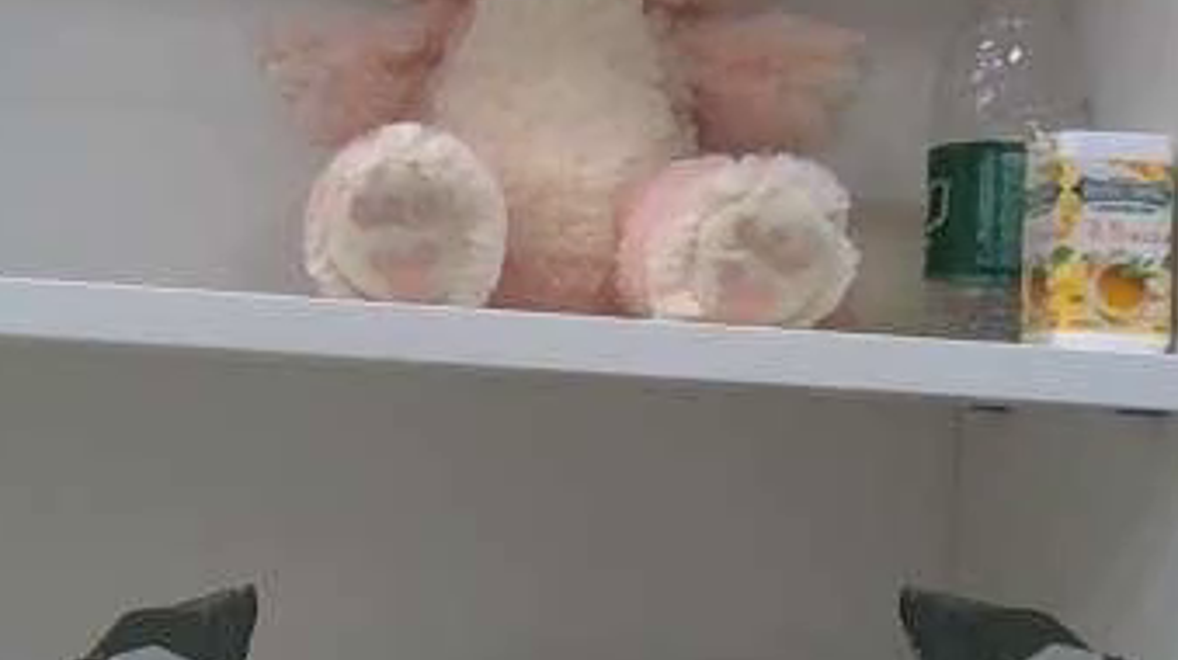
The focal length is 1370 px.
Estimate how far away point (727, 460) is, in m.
0.673
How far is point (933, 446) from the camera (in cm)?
67.8
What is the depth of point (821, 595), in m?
0.671
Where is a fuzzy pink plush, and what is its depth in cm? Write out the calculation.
Location: (582, 119)
Endpoints: (344, 30), (857, 63)
Span in pixels = √((857 - 344)² + (63 - 30)²) = 514 px
True span ≈ 21.1 cm
Depth = focal length · true span / span in pixels = 1370 · 21.1 / 514 = 56.2 cm
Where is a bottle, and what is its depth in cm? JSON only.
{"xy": [1005, 85], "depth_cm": 54.6}
